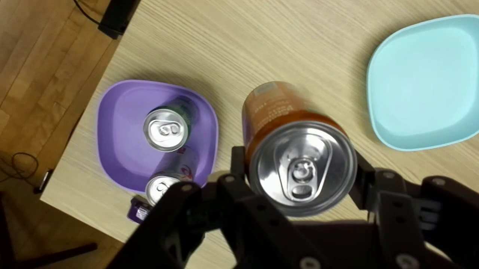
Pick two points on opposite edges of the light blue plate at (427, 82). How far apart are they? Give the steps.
True size: about 18.9 cm
Opposite edges: (422, 22), (422, 150)
Size in the image = 150 - 22 = 128 px
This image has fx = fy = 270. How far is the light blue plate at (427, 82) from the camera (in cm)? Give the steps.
Depth = focal length * true size / size in the image = 270 * 18.9 / 128 = 39.9 cm
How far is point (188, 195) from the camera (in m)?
0.11
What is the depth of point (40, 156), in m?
1.26
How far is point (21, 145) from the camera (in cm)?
124.4
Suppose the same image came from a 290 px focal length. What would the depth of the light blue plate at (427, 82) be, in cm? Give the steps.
Depth = focal length * true size / size in the image = 290 * 18.9 / 128 = 42.8 cm
